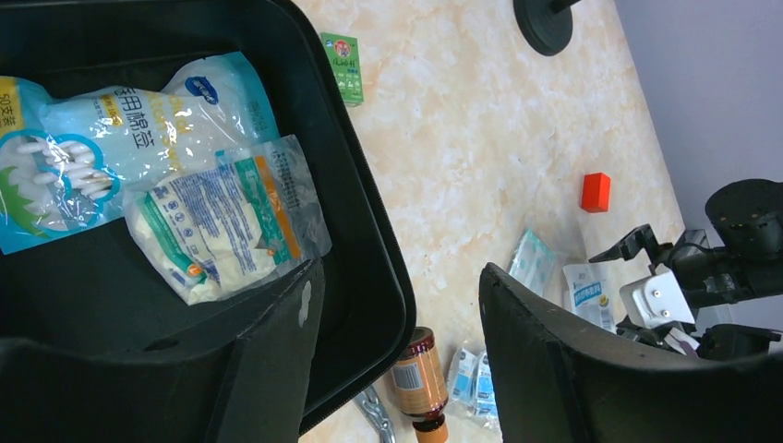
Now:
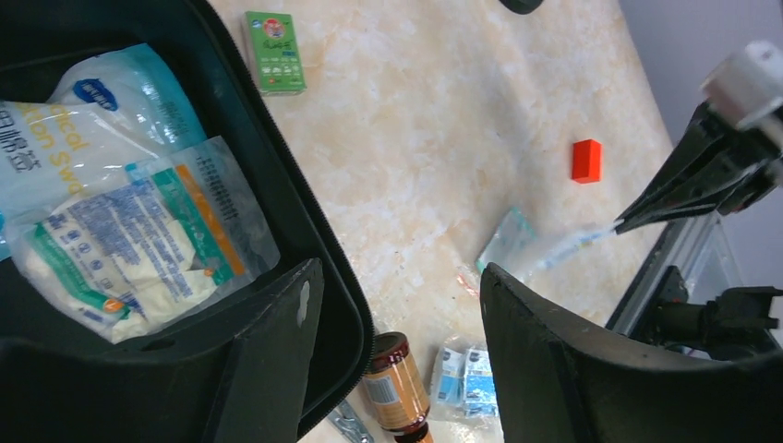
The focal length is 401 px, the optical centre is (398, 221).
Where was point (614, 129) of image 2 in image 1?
[622, 166]
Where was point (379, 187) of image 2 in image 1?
[415, 196]
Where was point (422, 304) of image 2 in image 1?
[444, 305]
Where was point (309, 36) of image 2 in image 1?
[367, 58]
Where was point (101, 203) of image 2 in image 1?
[194, 181]
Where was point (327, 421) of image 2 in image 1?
[353, 403]
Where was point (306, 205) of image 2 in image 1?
[369, 198]
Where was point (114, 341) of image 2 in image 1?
[189, 303]
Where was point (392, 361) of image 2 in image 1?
[419, 351]
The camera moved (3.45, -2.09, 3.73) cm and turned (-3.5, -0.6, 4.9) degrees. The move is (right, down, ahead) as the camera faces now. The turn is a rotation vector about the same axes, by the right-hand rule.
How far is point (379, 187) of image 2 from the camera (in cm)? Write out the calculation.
In image 1: (415, 196)
Lens distortion: small
Corrected for the turn = (415, 196) rotated by (3.5, 0.6, -4.9) degrees = (416, 170)
Disparity in x = 416 - 379 = 37 px
Pixels from centre = 416 - 398 = 18 px
Depth = (focal length × move right - pixels from centre × move ahead) / disparity = (401 × 3.45 - 18 × 3.73) / 37 = (1383.45 - 67.14) / 37 = 1316.31 / 37 = 35.6 cm
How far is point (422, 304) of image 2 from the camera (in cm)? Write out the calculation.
In image 1: (444, 305)
Lens distortion: small
Corrected for the turn = (444, 305) rotated by (3.5, 0.6, -4.9) degrees = (454, 275)
Disparity in x = 454 - 422 = 32 px
Pixels from centre = 454 - 398 = 56 px
Depth = (focal length × move right - pixels from centre × move ahead) / disparity = (401 × 3.45 - 56 × 3.73) / 32 = (1383.45 - 208.88) / 32 = 1174.57 / 32 = 36.7 cm
